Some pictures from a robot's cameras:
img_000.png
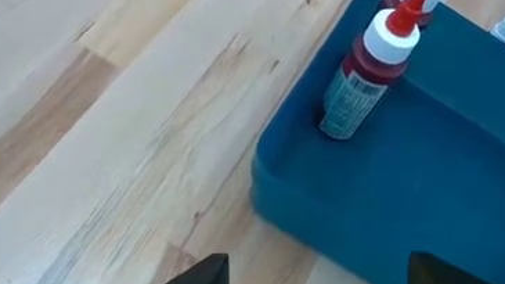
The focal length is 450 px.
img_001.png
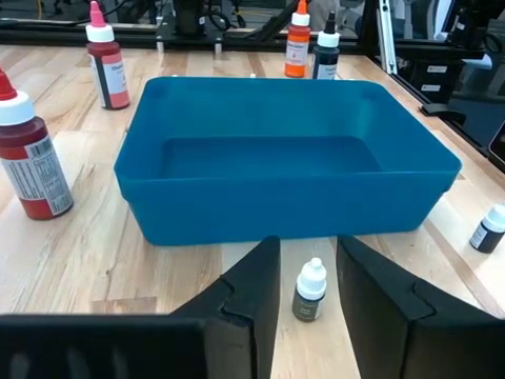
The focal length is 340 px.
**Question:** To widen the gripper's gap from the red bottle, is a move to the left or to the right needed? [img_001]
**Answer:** right

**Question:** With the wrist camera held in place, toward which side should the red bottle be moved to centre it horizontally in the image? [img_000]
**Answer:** left

